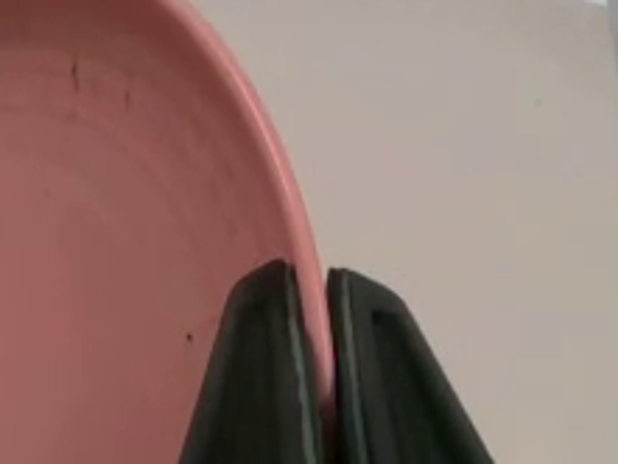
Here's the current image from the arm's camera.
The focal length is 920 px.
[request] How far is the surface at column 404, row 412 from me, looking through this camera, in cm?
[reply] Estimated at 9.6 cm.
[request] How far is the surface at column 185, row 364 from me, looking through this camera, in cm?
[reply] The camera is 14.2 cm from the surface at column 185, row 364.
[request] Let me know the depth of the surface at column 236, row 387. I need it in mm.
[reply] About 97 mm.
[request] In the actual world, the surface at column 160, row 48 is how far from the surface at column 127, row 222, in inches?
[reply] Just about 1.1 in.
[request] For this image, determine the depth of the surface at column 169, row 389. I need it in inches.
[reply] 5.6 in from the camera.
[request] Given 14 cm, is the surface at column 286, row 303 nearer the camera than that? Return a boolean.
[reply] True
